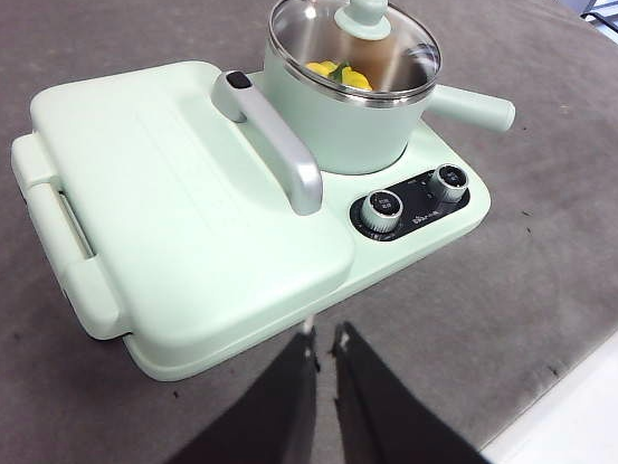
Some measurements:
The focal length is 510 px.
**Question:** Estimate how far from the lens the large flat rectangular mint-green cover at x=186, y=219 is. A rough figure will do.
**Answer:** 359 millimetres.

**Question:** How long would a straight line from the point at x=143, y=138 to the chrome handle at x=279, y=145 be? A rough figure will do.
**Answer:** 109 millimetres.

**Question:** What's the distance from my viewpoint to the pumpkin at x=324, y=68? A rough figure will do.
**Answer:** 432 millimetres.

